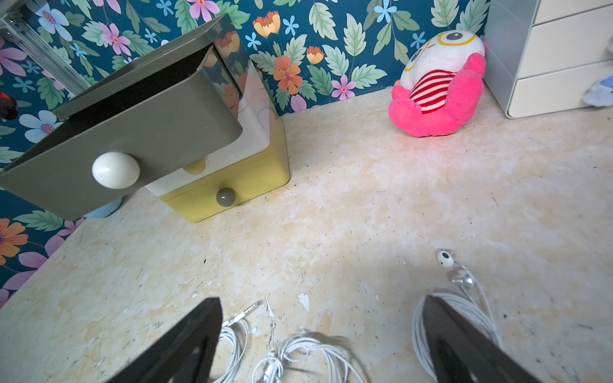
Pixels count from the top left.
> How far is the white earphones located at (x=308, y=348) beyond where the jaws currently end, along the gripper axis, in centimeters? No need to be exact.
Roughly 6 centimeters.
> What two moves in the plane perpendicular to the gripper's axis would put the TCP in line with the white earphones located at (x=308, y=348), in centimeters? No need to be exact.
Left 1 centimeter; down 13 centimeters.
